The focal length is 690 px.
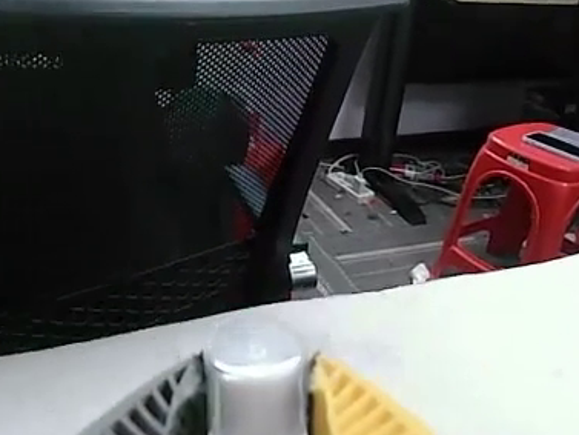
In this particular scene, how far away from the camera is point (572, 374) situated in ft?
1.325

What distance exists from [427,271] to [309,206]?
17.94 inches

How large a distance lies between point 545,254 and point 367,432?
158.2 centimetres

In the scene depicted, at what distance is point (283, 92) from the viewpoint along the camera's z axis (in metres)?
0.502

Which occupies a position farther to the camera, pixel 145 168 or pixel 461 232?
pixel 461 232

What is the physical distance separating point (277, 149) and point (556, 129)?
4.346 ft

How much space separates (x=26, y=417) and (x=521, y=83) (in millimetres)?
2374

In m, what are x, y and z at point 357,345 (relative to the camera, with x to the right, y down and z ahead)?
(0.040, 0.075, 0.408)

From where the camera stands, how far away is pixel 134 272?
22.98 inches

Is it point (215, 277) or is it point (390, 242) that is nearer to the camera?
point (215, 277)

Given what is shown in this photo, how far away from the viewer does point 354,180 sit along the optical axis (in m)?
2.311

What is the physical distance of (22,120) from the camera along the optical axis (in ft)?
1.397

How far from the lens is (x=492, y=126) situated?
8.354 feet

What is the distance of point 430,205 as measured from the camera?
2.210 metres

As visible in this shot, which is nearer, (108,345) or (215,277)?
(108,345)

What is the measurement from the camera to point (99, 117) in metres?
0.442

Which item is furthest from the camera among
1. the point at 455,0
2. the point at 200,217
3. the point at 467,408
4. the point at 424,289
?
the point at 455,0

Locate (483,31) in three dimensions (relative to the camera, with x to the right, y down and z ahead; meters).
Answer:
(0.603, -0.578, 2.189)

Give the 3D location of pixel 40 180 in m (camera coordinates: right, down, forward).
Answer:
(-0.169, -0.025, 0.470)

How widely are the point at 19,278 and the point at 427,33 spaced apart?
1818mm

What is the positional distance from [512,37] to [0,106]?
2097 millimetres

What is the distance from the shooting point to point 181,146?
19.62 inches

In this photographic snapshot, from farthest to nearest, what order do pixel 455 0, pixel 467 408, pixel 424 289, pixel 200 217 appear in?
pixel 455 0, pixel 200 217, pixel 424 289, pixel 467 408
